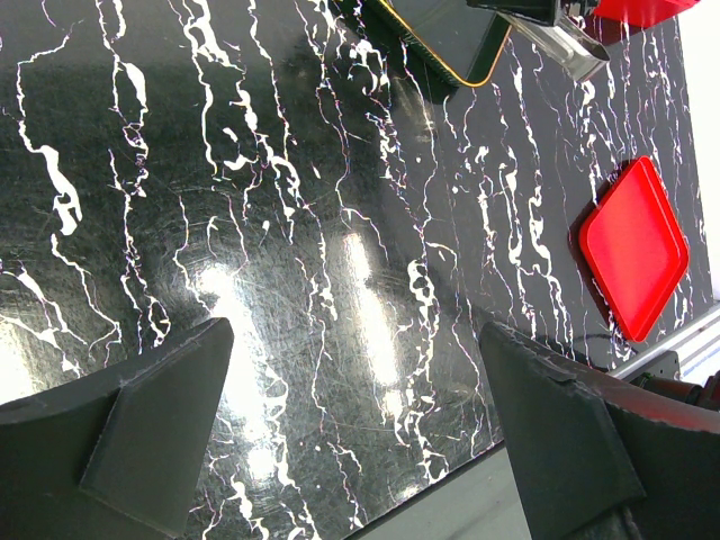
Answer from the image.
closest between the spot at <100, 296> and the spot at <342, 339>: The spot at <100, 296>.
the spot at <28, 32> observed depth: 0.250 m.
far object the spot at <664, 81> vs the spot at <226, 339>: The spot at <664, 81>.
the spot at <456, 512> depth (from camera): 0.409 m.
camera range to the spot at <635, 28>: 0.581 m.
